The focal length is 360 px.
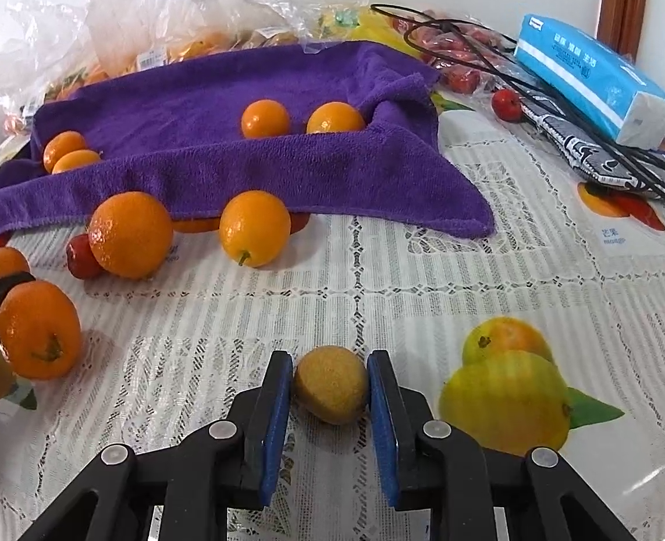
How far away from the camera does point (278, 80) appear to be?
0.304 metres

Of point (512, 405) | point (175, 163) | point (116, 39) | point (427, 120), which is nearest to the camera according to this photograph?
point (512, 405)

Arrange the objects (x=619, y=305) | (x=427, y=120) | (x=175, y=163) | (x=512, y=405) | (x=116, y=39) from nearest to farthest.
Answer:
(x=512, y=405), (x=619, y=305), (x=175, y=163), (x=427, y=120), (x=116, y=39)

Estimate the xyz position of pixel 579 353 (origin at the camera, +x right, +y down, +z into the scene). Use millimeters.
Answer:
(102, 34, 120)

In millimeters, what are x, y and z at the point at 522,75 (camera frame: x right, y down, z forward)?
(173, -176, 257)

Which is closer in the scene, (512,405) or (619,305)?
(512,405)

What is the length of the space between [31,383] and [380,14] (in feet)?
1.511

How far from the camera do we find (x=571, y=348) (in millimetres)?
122

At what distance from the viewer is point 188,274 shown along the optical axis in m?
0.161

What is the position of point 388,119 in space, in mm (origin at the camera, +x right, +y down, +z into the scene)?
(29, -79, 174)

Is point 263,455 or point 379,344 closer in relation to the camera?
point 263,455

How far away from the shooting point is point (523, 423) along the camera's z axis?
10.4 centimetres

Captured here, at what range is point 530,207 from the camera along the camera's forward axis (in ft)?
0.582

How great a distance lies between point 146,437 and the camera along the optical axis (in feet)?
0.351

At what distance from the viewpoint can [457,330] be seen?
0.134m

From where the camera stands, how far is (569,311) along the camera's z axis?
0.133 m

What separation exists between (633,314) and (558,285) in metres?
0.046

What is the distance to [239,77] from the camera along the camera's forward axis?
0.308 meters

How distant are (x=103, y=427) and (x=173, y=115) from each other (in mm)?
269

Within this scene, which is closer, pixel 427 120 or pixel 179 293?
pixel 179 293

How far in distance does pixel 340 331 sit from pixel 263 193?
70 millimetres

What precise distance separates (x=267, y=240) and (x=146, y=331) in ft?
0.221

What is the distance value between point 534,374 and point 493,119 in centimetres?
21.4
